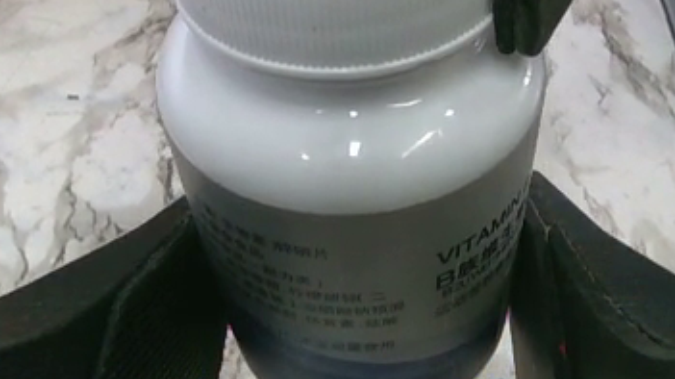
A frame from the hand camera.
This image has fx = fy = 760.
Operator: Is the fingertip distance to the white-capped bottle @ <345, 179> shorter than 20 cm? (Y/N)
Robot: Y
